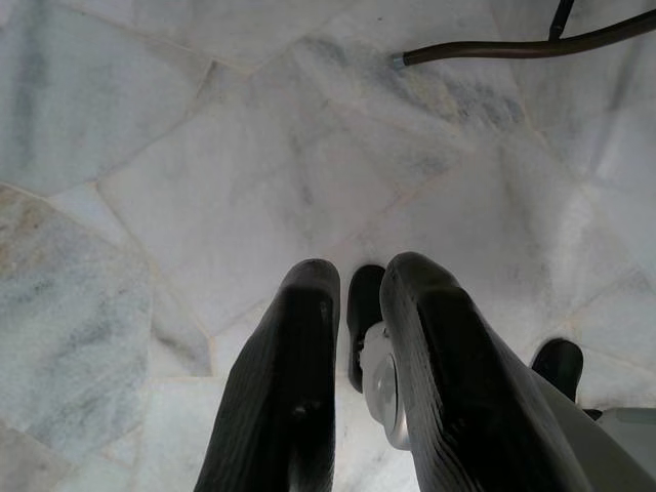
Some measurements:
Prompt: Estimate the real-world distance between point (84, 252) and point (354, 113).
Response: about 0.497 metres

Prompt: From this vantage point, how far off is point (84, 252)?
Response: about 0.676 metres

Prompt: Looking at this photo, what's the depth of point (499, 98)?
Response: about 0.699 metres

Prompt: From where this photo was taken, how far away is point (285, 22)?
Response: about 0.702 metres

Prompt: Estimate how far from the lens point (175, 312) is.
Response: about 0.672 metres

